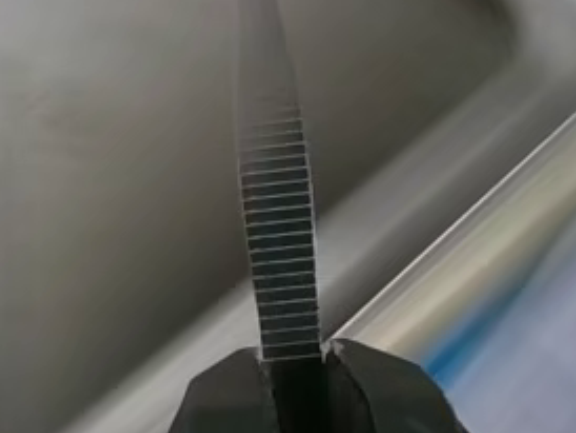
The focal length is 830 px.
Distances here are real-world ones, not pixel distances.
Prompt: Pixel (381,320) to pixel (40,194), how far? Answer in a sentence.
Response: As the crow flies, pixel (381,320) to pixel (40,194) is 9.7 cm.

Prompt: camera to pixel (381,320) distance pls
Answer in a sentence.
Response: Pixel (381,320) has a depth from the camera of 20.6 cm.

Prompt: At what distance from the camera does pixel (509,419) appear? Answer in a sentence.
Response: Pixel (509,419) is at a depth of 19.1 cm.

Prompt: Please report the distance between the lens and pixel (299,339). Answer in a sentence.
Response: The camera sees pixel (299,339) at a depth of 9.1 cm.

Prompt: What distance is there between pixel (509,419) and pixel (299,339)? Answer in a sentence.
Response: A straight line from pixel (509,419) to pixel (299,339) would be 11.6 cm long.

